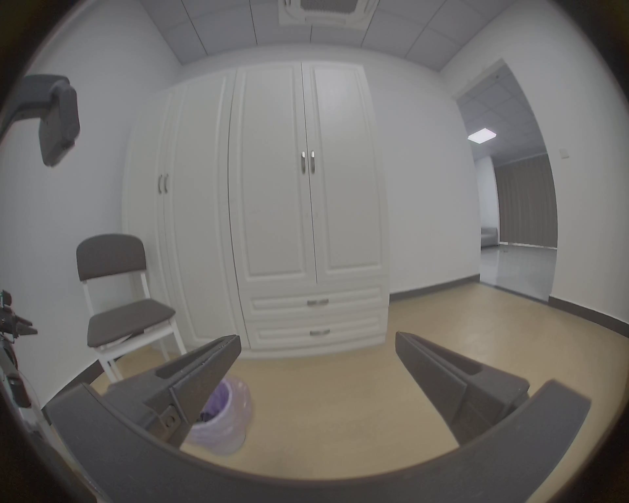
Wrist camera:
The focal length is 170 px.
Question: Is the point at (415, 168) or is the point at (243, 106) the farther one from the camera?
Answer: the point at (415, 168)

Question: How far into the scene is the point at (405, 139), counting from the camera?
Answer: around 1336 mm

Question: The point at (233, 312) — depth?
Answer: around 815 mm

